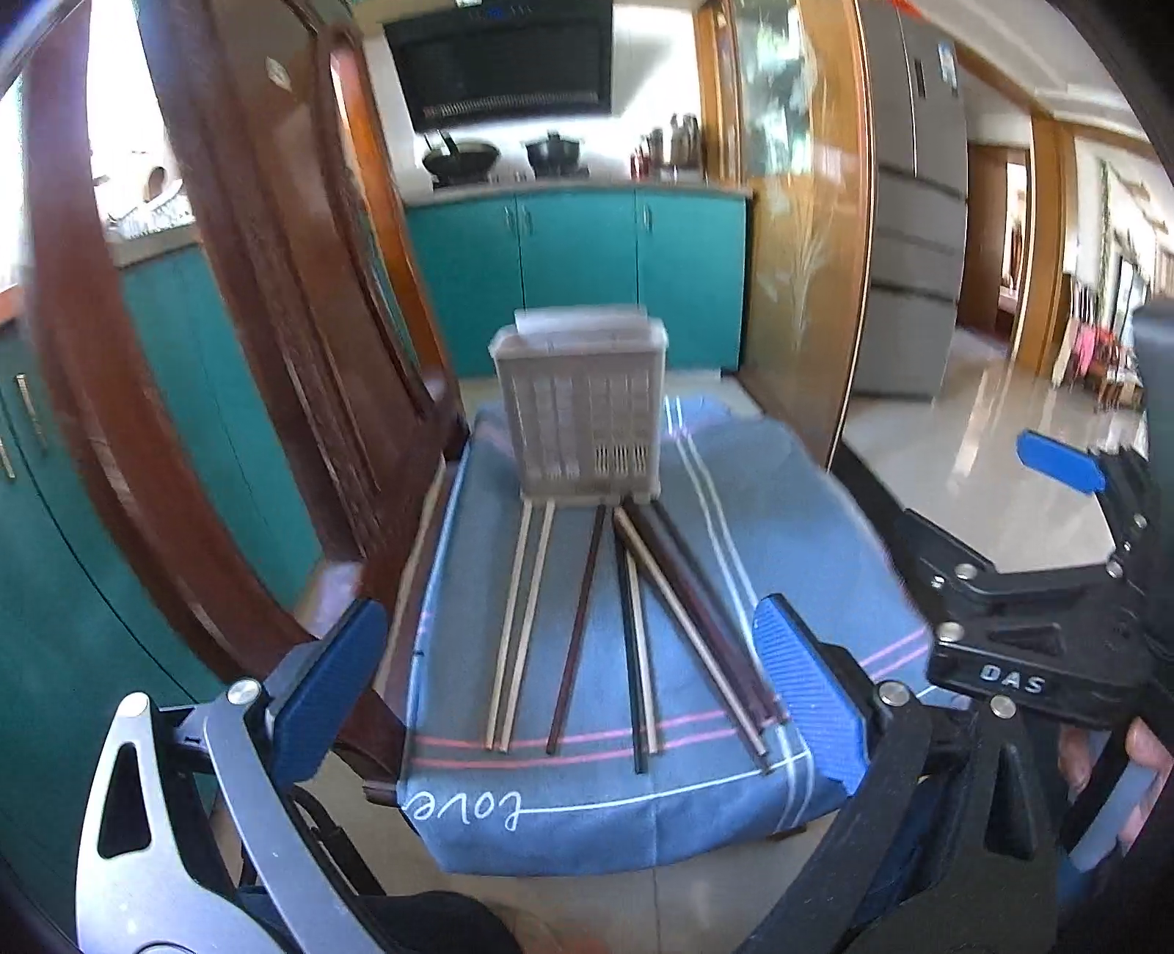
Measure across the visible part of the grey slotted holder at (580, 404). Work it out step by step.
Actual size ≈ 14.6 cm
Edge pixels: (506, 413), (662, 403)
Size in the image = √((662 − 506)² + (413 − 403)²) = 156 px
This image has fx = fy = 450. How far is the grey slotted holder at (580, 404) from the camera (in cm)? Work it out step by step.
Depth = focal length × actual size / size in the image = 450 × 14.6 / 156 = 42.1 cm
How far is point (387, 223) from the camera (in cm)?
39.3
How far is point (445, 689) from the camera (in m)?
0.29
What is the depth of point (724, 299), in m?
1.62
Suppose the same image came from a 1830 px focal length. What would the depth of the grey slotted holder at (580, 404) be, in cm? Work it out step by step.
Depth = focal length × actual size / size in the image = 1830 × 14.6 / 156 = 171.3 cm
